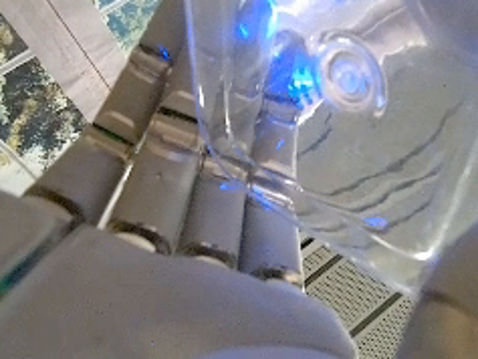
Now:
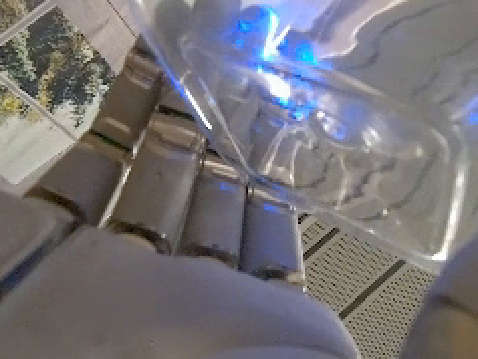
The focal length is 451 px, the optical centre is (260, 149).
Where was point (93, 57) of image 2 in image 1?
[67, 106]
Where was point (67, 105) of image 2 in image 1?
[37, 150]
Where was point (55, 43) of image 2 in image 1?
[30, 90]
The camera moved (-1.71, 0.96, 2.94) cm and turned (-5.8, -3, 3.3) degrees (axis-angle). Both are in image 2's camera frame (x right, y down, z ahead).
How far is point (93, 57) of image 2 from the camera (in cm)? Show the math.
Match in image 1: (67, 106)
Lens distortion: small, but non-square pixels can throw off triangulation
Estimated depth ~ 64.8 cm
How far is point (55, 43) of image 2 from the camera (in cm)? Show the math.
Match in image 1: (30, 90)
Lens distortion: small, but non-square pixels can throw off triangulation
Estimated depth ~ 60.4 cm
